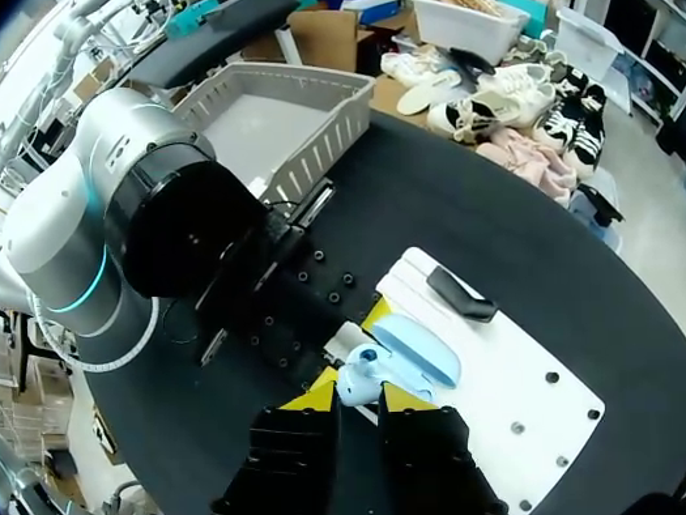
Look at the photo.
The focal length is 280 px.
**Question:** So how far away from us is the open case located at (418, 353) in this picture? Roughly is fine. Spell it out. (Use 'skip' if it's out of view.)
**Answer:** eleven centimetres

